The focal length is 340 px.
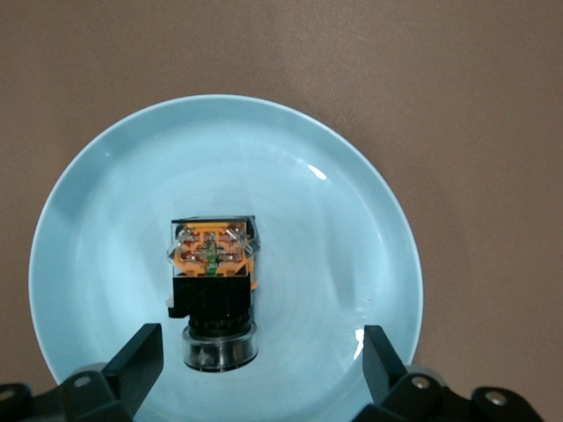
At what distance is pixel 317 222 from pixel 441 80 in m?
0.091

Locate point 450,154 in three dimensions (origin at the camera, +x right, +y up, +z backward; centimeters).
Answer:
(8.1, 3.0, -16.6)

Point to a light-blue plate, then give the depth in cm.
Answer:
(106, 220), 17.6 cm

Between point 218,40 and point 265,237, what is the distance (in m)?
0.101

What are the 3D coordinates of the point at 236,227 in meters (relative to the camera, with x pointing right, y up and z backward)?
(-0.021, -0.005, -0.149)

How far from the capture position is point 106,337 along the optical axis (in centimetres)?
18.1

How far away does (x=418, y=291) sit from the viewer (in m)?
0.152

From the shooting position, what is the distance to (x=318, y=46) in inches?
6.51

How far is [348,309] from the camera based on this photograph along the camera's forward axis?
171 mm

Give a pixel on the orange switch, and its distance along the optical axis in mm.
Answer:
[213, 281], 147 mm

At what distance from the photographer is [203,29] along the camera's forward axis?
168mm

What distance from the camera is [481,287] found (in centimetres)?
17.0

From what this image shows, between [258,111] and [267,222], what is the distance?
5.4 cm

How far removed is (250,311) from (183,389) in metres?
0.062

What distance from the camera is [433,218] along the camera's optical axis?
0.554 ft

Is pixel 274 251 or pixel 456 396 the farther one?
pixel 274 251

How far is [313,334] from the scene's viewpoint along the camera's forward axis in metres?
0.175

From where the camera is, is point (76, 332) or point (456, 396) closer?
point (456, 396)
